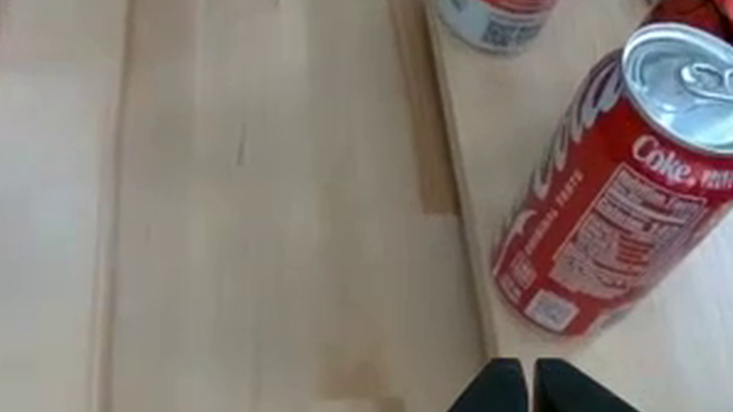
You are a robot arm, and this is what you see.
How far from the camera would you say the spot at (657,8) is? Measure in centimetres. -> 31.9 cm from the camera.
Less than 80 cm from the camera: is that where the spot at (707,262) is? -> Yes.
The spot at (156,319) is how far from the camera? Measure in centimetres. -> Its depth is about 34.6 cm.
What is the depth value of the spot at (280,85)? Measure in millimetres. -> It's about 431 mm away.
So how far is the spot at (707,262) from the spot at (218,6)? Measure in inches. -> Somewhere around 11.4 in.
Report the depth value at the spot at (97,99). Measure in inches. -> The camera is 15.9 in from the spot at (97,99).
